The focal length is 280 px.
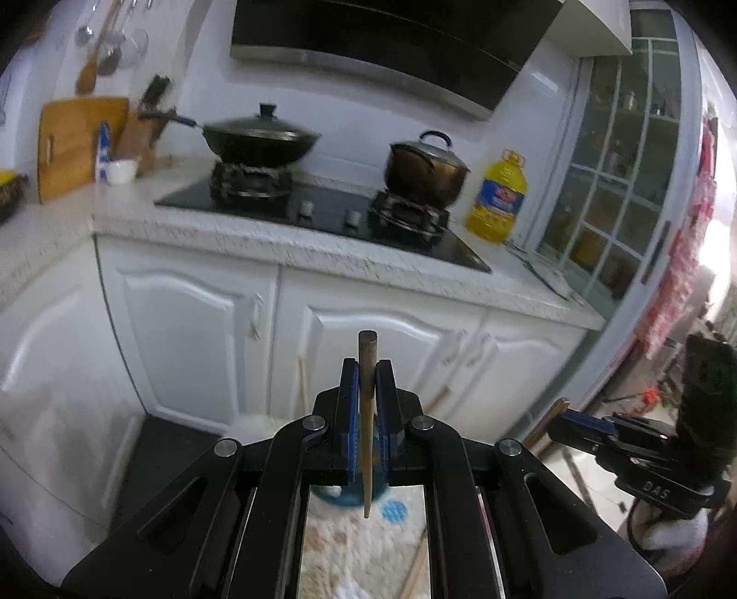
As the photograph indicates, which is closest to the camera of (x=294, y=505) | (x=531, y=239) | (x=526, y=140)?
(x=294, y=505)

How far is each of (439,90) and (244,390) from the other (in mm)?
1058

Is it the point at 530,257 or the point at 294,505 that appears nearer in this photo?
the point at 294,505

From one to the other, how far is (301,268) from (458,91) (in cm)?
76.5

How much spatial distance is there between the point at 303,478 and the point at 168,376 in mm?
776

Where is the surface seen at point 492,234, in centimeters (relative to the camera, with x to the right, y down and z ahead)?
(46.7, -24.4, 94.9)

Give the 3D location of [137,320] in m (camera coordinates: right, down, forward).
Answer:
(-0.541, 0.047, 0.518)

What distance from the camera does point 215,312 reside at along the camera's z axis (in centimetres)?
52.4

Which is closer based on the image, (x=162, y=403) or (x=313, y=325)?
(x=313, y=325)

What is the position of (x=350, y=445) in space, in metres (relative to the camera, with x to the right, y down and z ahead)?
(-0.004, 0.042, 0.075)

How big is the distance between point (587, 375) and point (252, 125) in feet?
3.882

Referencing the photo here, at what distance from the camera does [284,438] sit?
7.2cm

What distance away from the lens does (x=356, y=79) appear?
0.746 meters

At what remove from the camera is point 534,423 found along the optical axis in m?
0.862

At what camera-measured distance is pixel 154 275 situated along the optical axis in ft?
1.524

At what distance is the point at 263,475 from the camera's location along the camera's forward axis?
0.186 feet

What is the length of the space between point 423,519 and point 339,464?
16.35 inches

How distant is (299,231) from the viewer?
499 mm

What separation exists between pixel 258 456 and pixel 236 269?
1.544ft

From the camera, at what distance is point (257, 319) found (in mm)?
537

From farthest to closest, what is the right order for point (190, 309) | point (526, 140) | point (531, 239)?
point (531, 239)
point (526, 140)
point (190, 309)

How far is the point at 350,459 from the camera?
2.83 inches

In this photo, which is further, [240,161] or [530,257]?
[530,257]
